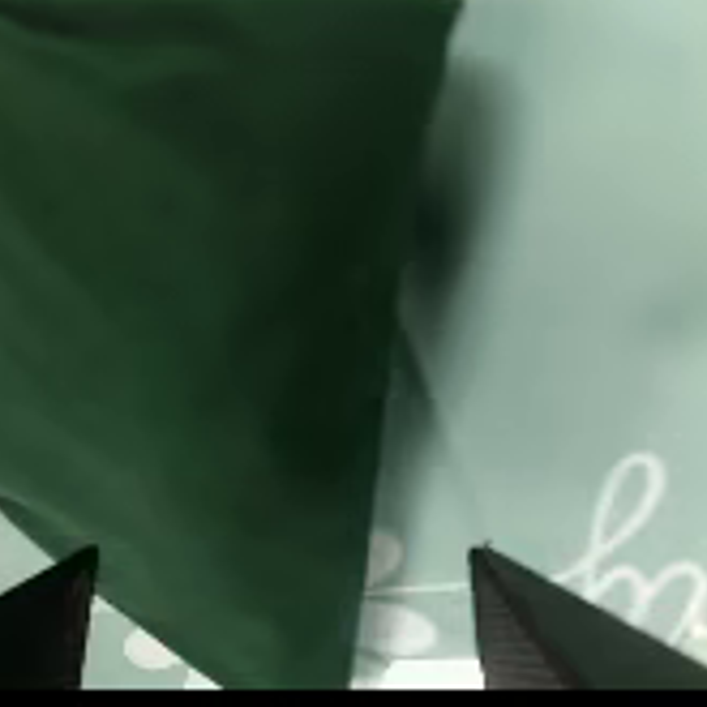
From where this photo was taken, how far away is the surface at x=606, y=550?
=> 200 mm
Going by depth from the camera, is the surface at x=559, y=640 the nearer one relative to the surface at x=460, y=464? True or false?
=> true
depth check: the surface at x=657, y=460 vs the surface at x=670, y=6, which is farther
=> the surface at x=657, y=460
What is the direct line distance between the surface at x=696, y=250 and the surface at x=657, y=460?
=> 41 mm
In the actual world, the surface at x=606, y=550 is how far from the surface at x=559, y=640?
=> 51 mm
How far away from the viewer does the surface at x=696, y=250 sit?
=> 170 mm
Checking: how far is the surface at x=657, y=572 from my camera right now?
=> 194 mm
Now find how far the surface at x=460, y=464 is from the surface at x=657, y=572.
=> 44 mm
